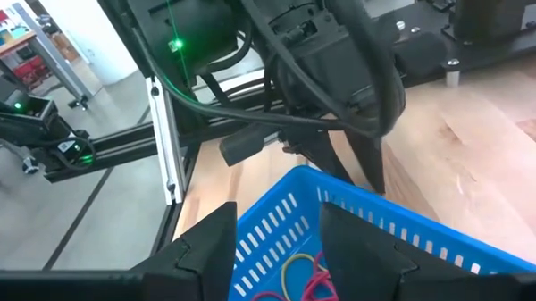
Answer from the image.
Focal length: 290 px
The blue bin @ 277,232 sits 110 millimetres from the gripper's fingertips.
